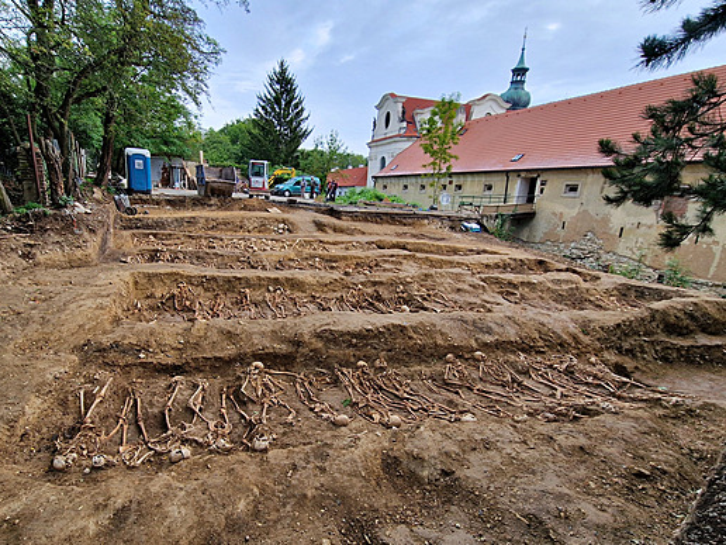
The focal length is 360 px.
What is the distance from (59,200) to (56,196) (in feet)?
0.91

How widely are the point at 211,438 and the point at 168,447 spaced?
36 cm

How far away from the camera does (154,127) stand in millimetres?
11182

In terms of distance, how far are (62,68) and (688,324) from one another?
40.2ft

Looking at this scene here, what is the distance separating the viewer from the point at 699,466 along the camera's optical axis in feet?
11.2

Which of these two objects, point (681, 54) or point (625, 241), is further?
point (625, 241)

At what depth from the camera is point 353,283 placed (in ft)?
21.6

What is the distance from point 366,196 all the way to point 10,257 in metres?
17.4

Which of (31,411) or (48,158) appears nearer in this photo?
(31,411)

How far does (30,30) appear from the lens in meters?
5.46

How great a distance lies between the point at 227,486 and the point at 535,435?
2.87m

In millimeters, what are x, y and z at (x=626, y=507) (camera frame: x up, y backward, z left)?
(-1701, -2760, -1894)

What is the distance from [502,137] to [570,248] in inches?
319

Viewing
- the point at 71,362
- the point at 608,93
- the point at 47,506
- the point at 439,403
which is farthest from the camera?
the point at 608,93

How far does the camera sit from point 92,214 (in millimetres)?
7504

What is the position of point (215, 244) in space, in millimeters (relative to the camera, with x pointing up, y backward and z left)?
(649, -8040, 3408)

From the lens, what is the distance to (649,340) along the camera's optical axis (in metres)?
6.39

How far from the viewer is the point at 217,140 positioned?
40879mm

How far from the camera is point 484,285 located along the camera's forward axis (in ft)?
24.4

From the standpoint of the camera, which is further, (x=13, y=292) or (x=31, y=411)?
(x=13, y=292)

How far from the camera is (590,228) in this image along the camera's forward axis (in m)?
15.7

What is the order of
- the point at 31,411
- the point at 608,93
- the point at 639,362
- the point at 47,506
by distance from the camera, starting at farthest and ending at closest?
1. the point at 608,93
2. the point at 639,362
3. the point at 31,411
4. the point at 47,506

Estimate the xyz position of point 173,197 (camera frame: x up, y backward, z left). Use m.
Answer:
(2.43, -11.27, 6.19)
